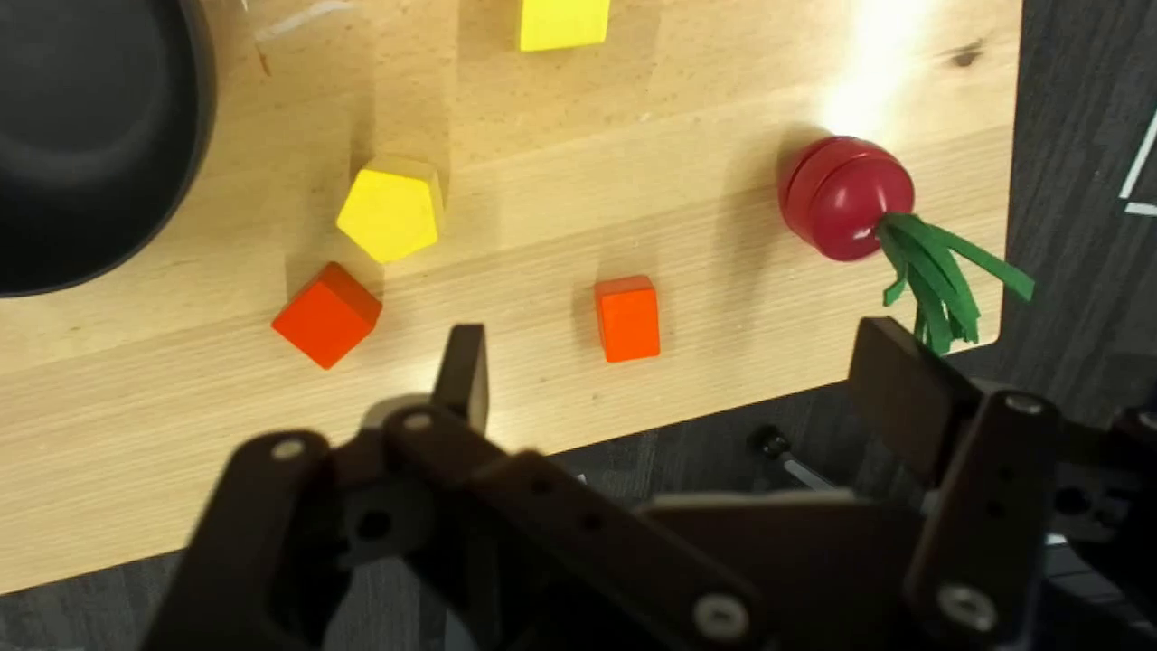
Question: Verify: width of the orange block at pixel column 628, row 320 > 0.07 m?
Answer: No.

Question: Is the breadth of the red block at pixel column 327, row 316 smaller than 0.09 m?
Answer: Yes.

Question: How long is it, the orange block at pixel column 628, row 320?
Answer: Approx. 0.044 m.

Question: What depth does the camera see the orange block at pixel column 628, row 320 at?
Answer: Approx. 0.340 m.

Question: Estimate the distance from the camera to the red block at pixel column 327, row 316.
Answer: Approx. 0.322 m.

